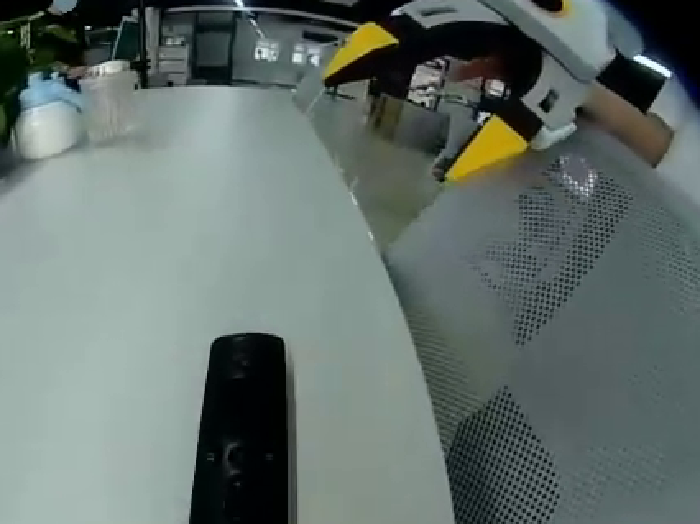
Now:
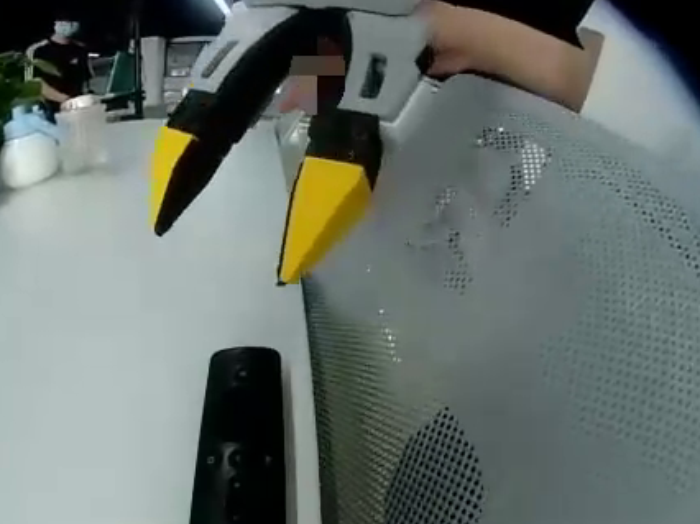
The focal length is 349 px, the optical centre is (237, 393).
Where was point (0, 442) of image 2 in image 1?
[106, 470]
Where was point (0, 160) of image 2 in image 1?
[17, 130]
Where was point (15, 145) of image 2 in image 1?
[34, 114]
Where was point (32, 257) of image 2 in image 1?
[79, 236]
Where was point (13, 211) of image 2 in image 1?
[33, 186]
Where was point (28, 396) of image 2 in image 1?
[129, 410]
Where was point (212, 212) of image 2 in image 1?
[273, 192]
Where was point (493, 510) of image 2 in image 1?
[566, 503]
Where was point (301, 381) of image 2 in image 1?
[415, 387]
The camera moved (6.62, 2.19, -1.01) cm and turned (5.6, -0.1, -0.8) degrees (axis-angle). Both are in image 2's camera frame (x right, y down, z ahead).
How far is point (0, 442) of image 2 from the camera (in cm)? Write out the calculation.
In image 1: (106, 470)
Lens distortion: too large to triangulate
Depth by eye ≈ 15.2 cm
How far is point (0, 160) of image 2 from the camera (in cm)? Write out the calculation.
In image 1: (17, 130)
Lens distortion: too large to triangulate
Depth by eye ≈ 37.5 cm
